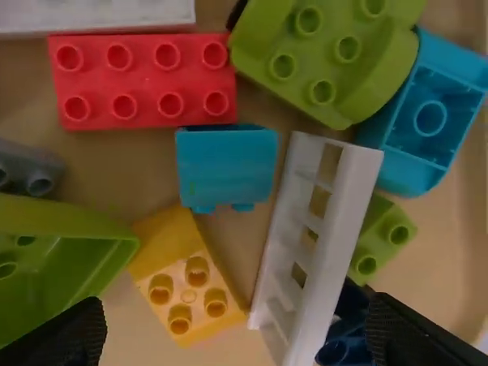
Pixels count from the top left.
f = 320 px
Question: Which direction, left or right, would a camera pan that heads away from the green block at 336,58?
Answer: Left.

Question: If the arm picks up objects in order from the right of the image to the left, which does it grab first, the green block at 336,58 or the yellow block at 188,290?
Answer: The green block.

